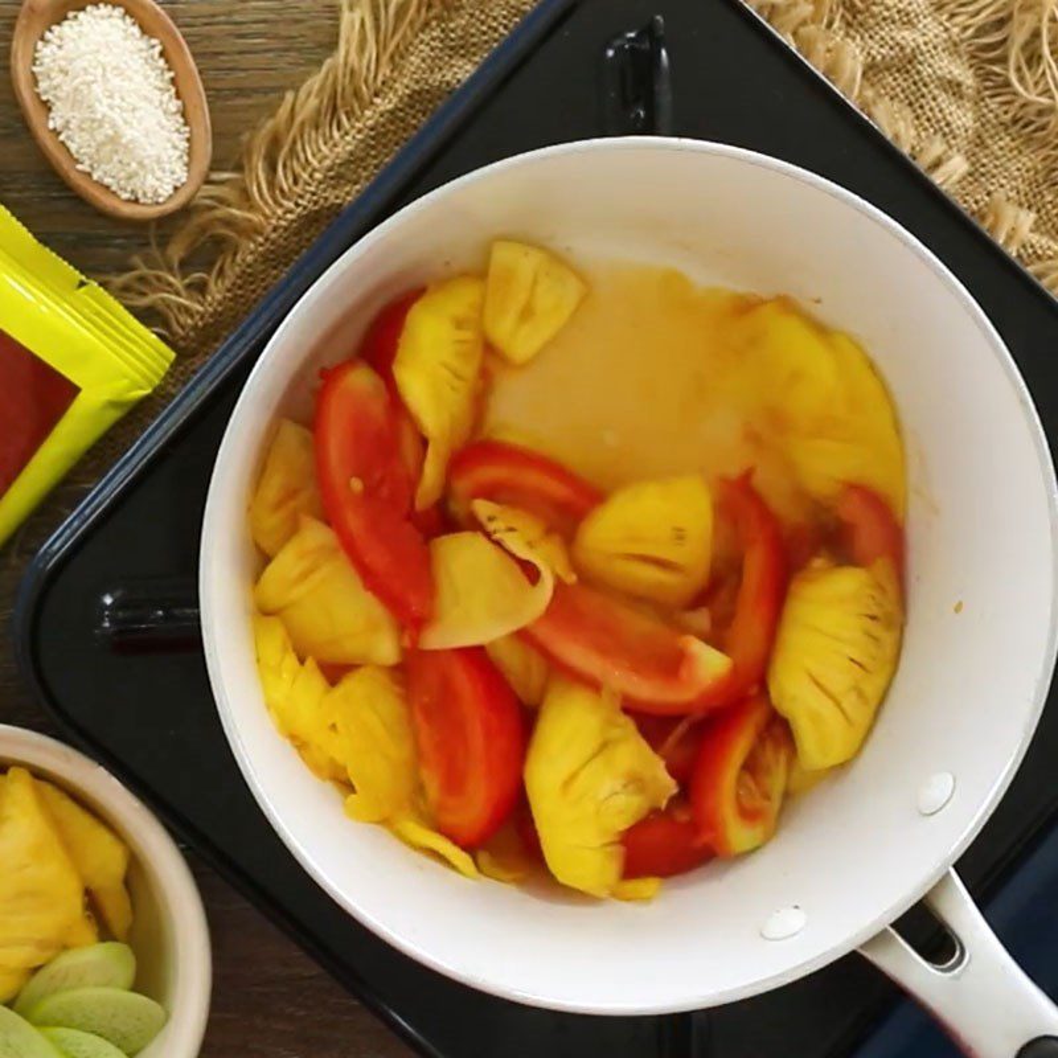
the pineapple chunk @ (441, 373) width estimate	1.9 cm
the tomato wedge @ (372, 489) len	6.0 cm
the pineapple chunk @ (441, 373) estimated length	5.0 cm
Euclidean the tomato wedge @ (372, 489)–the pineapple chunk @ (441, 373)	3.0 cm
